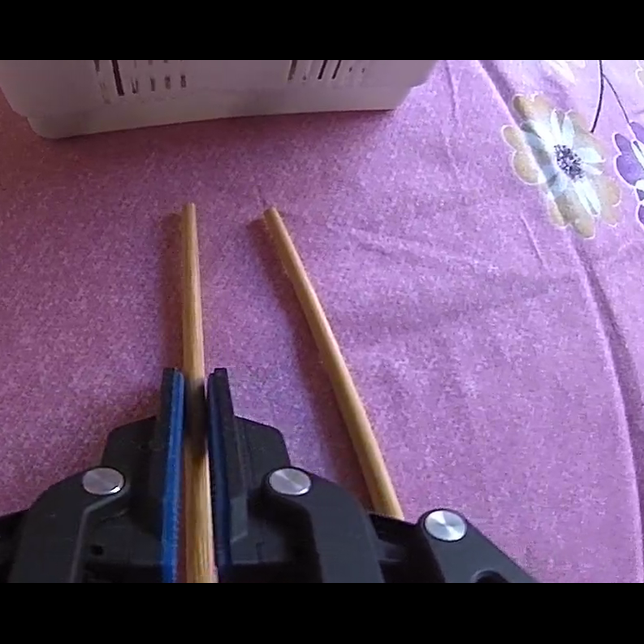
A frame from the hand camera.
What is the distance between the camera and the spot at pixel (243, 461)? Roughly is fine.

88mm.

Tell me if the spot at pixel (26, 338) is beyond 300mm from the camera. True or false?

False.

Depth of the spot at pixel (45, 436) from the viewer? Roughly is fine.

116mm.

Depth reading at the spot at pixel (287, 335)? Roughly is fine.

139mm.

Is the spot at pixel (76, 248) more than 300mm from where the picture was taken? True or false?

False.

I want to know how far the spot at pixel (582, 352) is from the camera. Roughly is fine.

164mm.

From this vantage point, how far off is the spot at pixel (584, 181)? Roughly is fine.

184mm.

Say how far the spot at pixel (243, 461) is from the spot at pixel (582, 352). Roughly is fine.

133mm.

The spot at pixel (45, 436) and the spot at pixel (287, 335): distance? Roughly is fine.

72mm.

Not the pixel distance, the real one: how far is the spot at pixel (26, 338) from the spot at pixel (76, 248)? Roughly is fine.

30mm.

